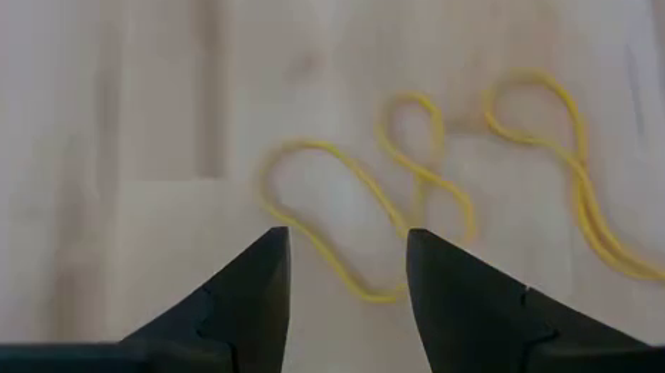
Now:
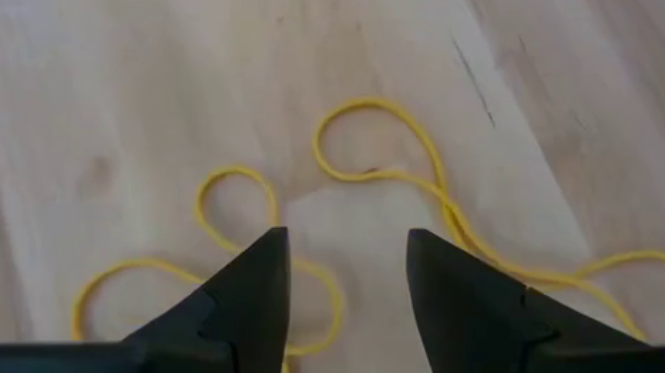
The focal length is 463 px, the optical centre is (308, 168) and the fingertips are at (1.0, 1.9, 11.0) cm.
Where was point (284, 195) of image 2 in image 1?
[451, 130]
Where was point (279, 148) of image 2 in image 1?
[458, 93]
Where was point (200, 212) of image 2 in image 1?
[380, 122]
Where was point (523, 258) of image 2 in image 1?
[634, 247]
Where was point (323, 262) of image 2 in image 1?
[467, 194]
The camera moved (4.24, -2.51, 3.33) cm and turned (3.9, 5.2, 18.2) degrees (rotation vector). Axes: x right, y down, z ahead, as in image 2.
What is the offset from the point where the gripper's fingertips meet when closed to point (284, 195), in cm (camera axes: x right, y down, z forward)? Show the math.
Match in image 1: (451, 130)
Lens distortion: small
With the camera's turn undone = (451, 130) rotated by (-3.9, -5.2, -18.2) degrees = (393, 127)
Shift in x = 393 − 284 = 109 px
Pixels from centre = 393 − 308 = 85 px
Depth = (focal length × move right − pixels from centre × move ahead) / shift = (463 × 4.24 − 85 × 3.33) / 109 = (1963.12 − 283.05) / 109 = 1680.07 / 109 = 15.4 cm
Right of the camera = (x − centre x) × depth / focal length = (284 − 308) × 15.4 / 463 = -0.8 cm
Down from the camera = (y − centre y) × depth / focal length = (195 − 168) × 15.4 / 463 = 0.9 cm
From the fingertips = (right, down, depth) − fingertips = (-0.8, 0.9, 15.4) − (1.0, 1.9, 11.0) = (-1.8, -1.0, 4.4) cm
Between the fingers? no
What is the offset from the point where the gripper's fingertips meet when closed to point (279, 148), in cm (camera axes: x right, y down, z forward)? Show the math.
Match in image 1: (458, 93)
Lens distortion: small
With the camera's turn undone = (458, 93) rotated by (-3.9, -5.2, -18.2) degrees = (387, 91)
Shift in x = 387 − 279 = 108 px
Pixels from centre = 387 − 308 = 79 px
Depth = (focal length × move right − pixels from centre × move ahead) / shift = (463 × 4.24 − 79 × 3.33) / 108 = (1963.12 − 263.07) / 108 = 1700.05 / 108 = 15.7 cm
Right of the camera = (x − centre x) × depth / focal length = (279 − 308) × 15.7 / 463 = -1.0 cm
Down from the camera = (y − centre y) × depth / focal length = (148 − 168) × 15.7 / 463 = -0.7 cm
From the fingertips = (right, down, depth) − fingertips = (-1.0, -0.7, 15.7) − (1.0, 1.9, 11.0) = (-2.0, -2.6, 4.7) cm
Between the fingers? no
